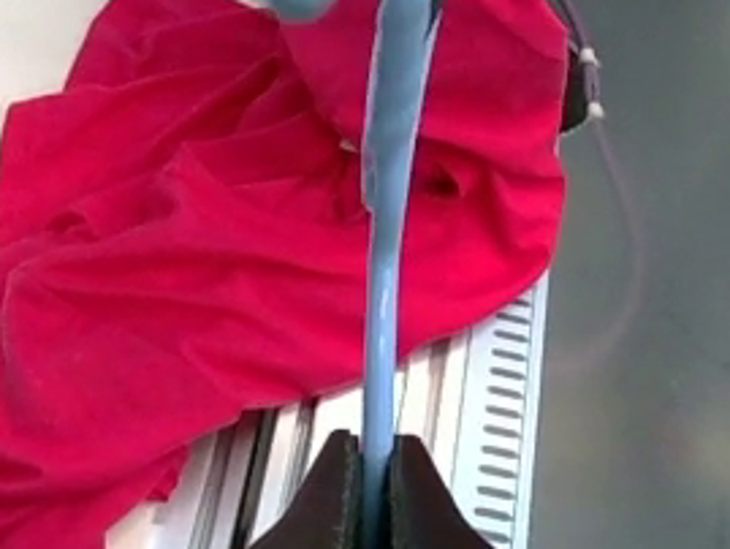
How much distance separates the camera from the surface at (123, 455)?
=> Roughly 43.9 centimeters.
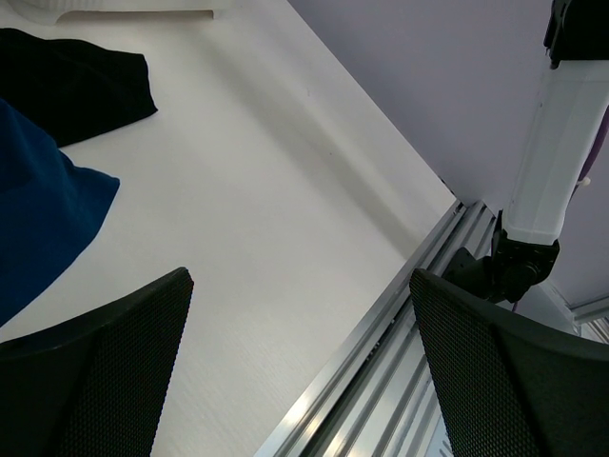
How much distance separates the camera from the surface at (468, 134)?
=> Roughly 73.0 centimeters.
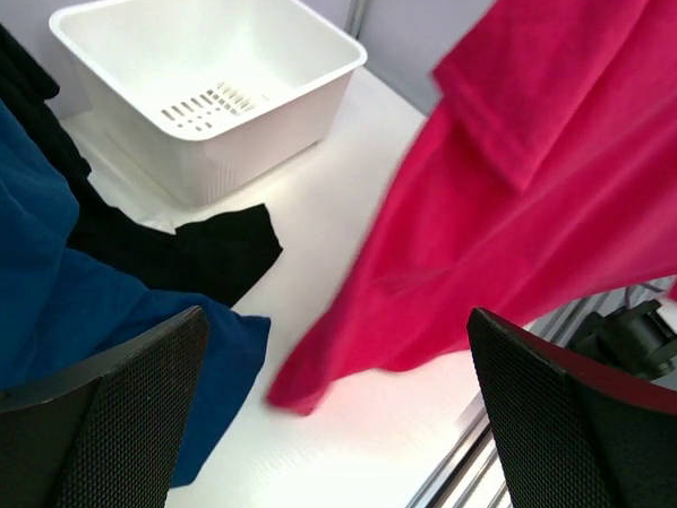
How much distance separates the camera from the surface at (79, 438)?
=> Roughly 7.7 centimeters.
